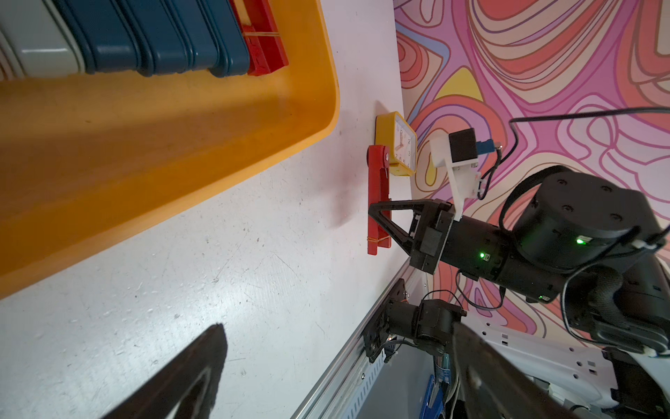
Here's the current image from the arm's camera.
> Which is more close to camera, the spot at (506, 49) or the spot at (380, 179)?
The closer one is the spot at (380, 179).
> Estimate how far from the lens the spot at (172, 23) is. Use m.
Roughly 0.158 meters.
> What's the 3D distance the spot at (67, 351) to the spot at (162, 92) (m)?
Somewhere around 0.175 meters.
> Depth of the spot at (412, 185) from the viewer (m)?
I'd estimate 0.711 meters.
